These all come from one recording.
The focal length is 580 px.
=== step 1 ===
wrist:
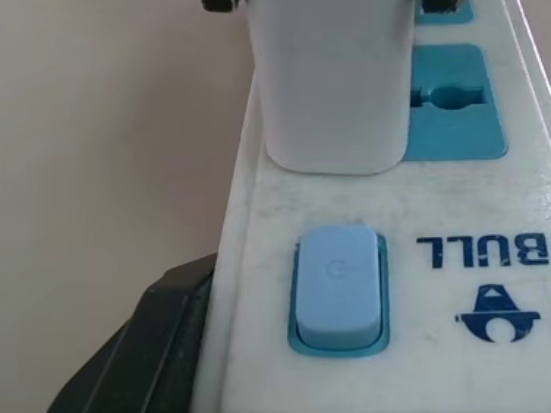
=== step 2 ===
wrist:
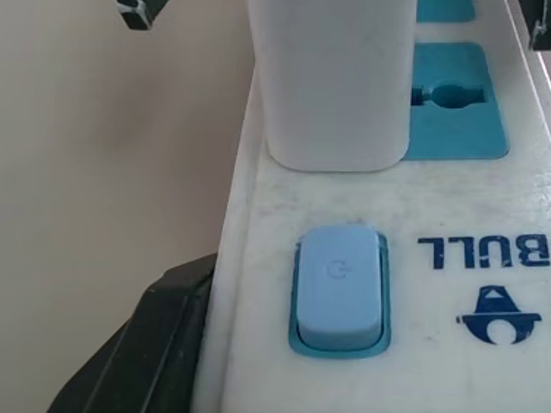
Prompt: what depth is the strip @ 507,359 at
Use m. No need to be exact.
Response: Maybe 0.07 meters.

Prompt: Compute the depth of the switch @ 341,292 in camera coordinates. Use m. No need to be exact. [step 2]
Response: Estimated at 0.07 meters.

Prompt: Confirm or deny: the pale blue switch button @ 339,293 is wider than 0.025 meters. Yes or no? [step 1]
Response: No

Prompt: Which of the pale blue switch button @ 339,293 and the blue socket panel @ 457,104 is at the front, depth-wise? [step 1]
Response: The pale blue switch button is closer to the camera.

